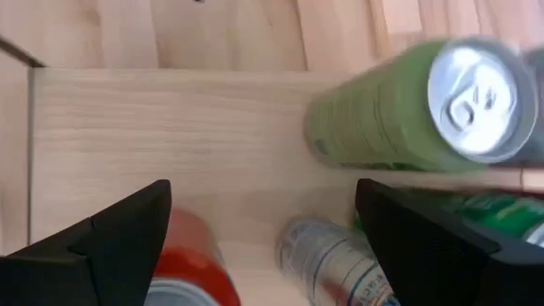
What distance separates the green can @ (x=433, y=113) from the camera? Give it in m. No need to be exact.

0.13

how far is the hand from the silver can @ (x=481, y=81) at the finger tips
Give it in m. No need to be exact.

0.11

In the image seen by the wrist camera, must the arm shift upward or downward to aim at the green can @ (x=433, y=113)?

up

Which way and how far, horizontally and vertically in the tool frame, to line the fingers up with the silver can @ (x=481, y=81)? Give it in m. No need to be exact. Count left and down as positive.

[-0.10, -0.03]

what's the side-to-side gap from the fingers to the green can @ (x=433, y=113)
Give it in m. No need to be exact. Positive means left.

-0.07

